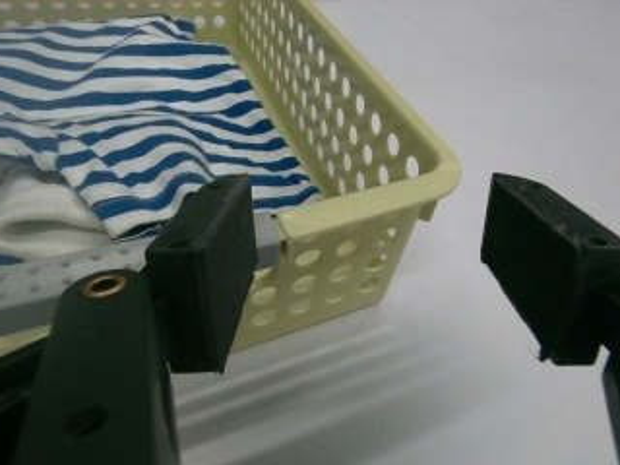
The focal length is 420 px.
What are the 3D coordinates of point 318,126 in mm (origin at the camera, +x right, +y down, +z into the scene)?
(5, -57, 228)

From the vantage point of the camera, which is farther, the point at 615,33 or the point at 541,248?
the point at 615,33

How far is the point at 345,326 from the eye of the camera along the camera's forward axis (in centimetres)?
19.0

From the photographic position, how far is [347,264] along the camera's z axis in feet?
0.512

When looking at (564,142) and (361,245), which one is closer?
(361,245)

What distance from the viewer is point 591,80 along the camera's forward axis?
38.4cm

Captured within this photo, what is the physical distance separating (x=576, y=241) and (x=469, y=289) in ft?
0.462

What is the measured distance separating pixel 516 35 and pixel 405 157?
39.4cm

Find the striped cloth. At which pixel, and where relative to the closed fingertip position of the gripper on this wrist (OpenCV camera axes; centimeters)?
(111, 124), offset (-11.2, -4.9, 11.0)

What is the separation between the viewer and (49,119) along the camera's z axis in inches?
9.14

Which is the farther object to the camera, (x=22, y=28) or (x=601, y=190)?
(x=22, y=28)

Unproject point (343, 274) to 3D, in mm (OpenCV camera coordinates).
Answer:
(13, 16, 161)

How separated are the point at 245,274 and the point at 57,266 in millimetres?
37

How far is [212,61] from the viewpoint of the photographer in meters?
0.290

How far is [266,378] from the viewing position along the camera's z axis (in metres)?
0.174

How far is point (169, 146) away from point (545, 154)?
0.831 ft

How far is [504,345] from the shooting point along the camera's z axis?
0.188 metres

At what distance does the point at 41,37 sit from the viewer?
27.0 cm
